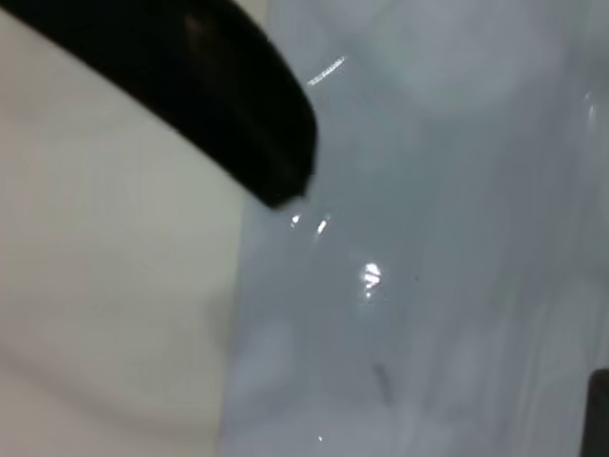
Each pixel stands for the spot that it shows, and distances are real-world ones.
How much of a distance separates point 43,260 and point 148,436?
7.4 cm

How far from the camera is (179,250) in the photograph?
10.66 inches

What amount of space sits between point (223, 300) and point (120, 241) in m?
0.043

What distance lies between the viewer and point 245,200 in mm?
272

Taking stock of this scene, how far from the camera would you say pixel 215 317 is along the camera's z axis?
0.859 ft

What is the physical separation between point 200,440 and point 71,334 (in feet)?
0.186

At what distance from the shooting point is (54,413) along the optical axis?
26.1 cm

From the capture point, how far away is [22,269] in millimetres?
284

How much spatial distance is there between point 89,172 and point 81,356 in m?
0.065

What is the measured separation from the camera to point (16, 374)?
27.0cm

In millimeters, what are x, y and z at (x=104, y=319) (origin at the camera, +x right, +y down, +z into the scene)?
(-64, 29, 269)

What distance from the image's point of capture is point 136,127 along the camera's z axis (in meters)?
0.293

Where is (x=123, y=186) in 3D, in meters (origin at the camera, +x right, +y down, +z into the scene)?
(-0.063, -0.015, 0.285)

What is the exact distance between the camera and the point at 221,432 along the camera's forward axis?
0.822 feet

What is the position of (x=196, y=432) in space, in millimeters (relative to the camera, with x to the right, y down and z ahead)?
(-32, 61, 250)

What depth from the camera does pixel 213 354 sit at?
0.258 meters

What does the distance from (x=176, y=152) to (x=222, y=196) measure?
2.6 cm

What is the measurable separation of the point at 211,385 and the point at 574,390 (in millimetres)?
107
